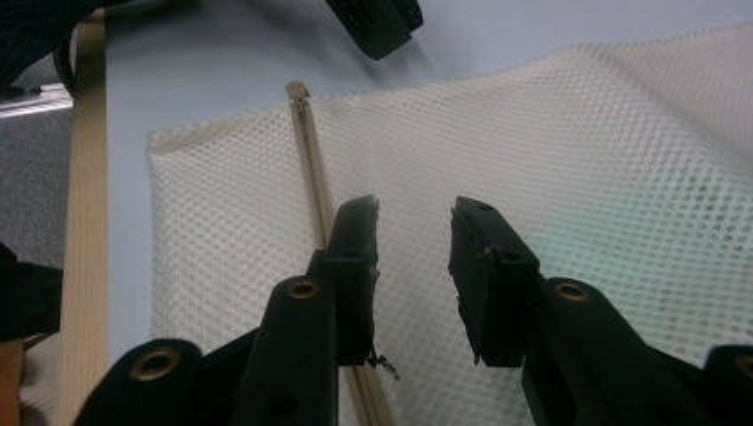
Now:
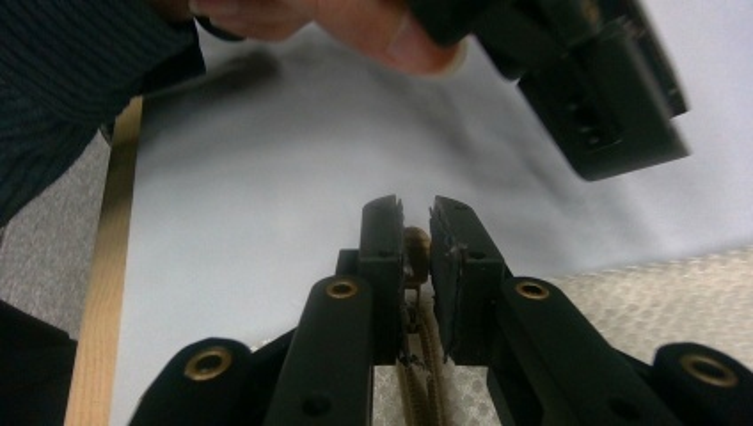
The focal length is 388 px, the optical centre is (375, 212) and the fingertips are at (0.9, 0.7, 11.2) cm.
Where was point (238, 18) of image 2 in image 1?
out of view
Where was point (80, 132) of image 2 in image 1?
[66, 18]
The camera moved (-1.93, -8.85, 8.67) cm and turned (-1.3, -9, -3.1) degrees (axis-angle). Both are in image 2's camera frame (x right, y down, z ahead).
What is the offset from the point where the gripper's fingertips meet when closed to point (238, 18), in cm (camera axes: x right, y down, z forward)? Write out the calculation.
Match in image 1: out of view, so can't triangulate
Estimated depth ≈ 12.0 cm
Right of the camera = (x - centre x) * depth / focal length = (238 - 375) * 12.0 / 388 = -4.2 cm
Down from the camera = (y - centre y) * depth / focal length = (18 - 212) * 12.0 / 388 = -6.0 cm
From the fingertips = (right, down, depth) - fingertips = (-4.2, -6.0, 12.0) - (0.9, 0.7, 11.2) = (-5.1, -6.7, 0.8) cm
Between the fingers? no
